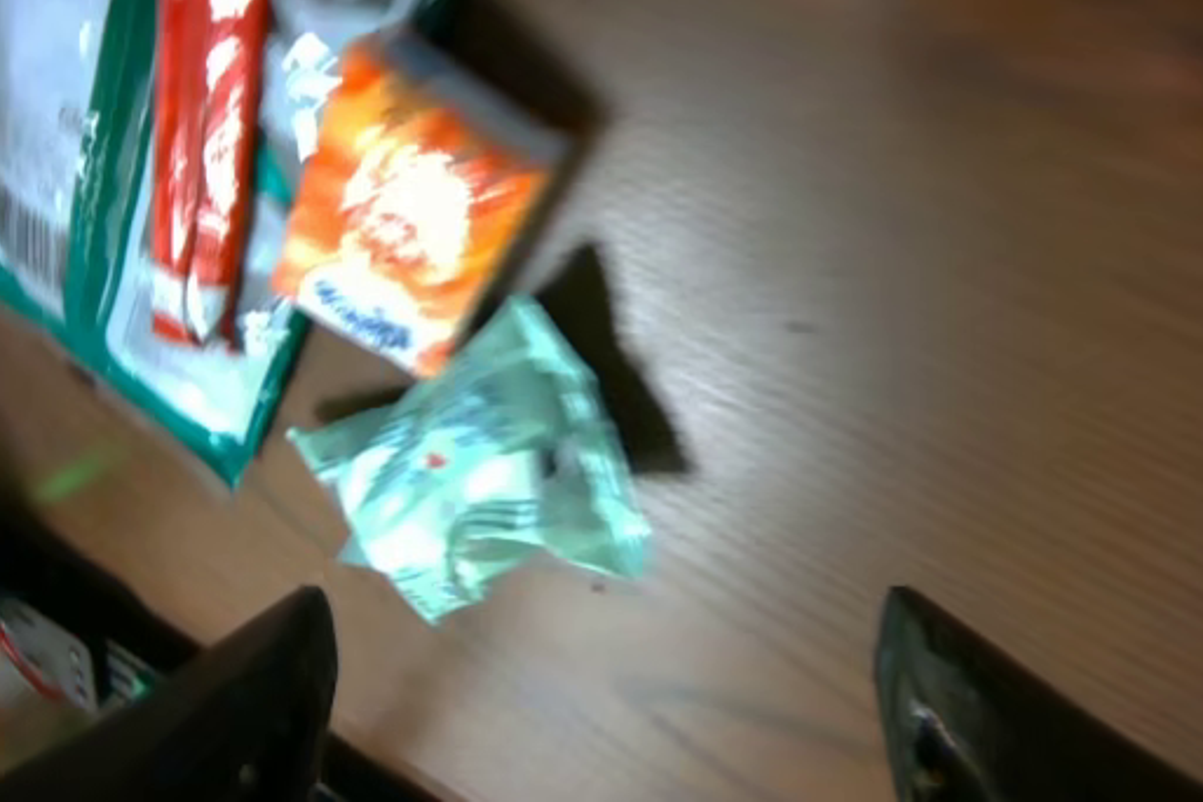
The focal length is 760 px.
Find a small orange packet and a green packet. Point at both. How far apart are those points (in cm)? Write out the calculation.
Small orange packet: at (430, 167), depth ≈ 17.1 cm
Green packet: at (477, 477), depth ≈ 21.0 cm
Offset in the image plane ≈ 7.5 cm
Depth offset = 21.0 - 17.1 = 3.9 cm
Total distance = √(offset in the image plane² + depth offset²) = √(7.5² + 3.9²) = 8.5 cm
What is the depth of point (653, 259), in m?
0.194
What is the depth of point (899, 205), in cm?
16.6
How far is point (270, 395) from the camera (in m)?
0.268
